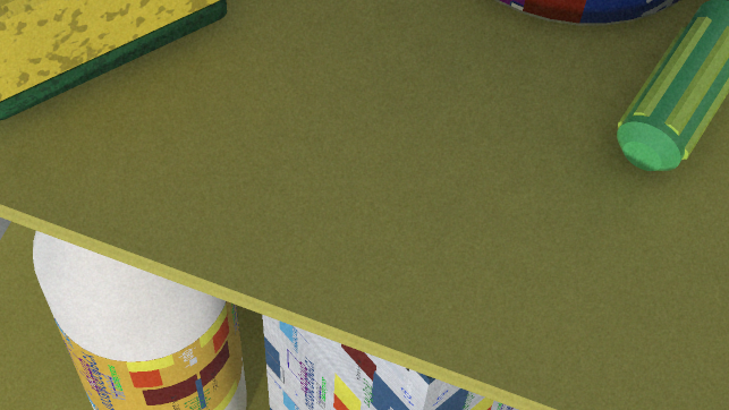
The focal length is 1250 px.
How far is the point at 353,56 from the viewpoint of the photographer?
293 millimetres

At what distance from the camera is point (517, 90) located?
11.42 inches

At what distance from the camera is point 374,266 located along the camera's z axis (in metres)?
0.266

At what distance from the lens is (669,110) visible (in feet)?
0.885

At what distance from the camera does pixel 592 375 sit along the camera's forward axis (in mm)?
256

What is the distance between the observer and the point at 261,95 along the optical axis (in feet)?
0.940

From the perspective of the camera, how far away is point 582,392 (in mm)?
254

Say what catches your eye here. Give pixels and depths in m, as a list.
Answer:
- screwdriver (705, 59): 0.277 m

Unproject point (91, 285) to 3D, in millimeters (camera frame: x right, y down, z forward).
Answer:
(-79, 23, 360)

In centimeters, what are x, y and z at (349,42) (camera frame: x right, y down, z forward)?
(-0.3, -3.8, 29.5)

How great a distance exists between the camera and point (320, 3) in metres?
0.300
